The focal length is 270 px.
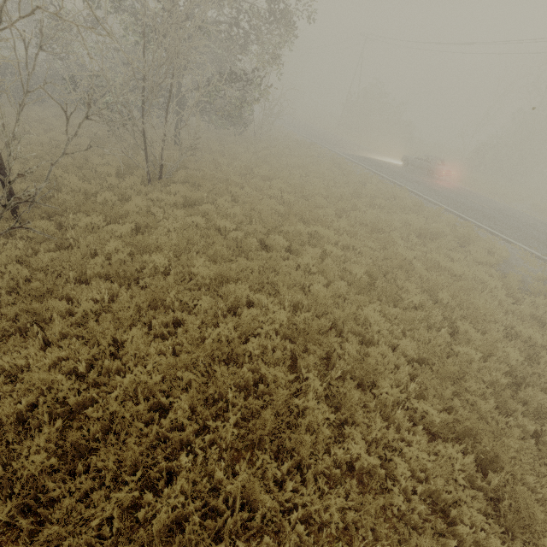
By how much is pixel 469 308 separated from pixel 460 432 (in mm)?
4146

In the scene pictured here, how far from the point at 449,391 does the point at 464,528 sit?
199 cm

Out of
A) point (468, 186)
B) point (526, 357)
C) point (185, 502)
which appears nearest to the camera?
point (185, 502)

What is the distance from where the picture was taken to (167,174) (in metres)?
11.4

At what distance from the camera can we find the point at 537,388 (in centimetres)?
559

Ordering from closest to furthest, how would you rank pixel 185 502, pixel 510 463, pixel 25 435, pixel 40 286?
pixel 185 502, pixel 25 435, pixel 510 463, pixel 40 286

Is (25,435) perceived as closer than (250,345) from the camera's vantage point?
Yes

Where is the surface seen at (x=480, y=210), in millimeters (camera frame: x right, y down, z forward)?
(12338, -3740, 16281)

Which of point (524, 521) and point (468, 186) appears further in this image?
point (468, 186)

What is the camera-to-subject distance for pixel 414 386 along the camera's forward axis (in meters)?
5.05

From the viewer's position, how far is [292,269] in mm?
7520

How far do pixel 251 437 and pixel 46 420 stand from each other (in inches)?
102

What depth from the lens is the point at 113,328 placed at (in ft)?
16.5

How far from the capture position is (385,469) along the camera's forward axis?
4.04m

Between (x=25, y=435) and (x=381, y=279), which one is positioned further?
(x=381, y=279)

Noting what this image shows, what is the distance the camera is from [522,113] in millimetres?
28453

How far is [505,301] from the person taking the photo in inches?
335

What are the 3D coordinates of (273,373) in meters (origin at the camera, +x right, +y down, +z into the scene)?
(0.01, 1.63, 4.48)

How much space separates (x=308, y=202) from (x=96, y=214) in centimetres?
774

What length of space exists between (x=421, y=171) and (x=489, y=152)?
29.4ft

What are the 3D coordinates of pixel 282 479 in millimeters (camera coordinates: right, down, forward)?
(125, 2864, 3795)

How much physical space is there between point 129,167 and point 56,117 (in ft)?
32.5
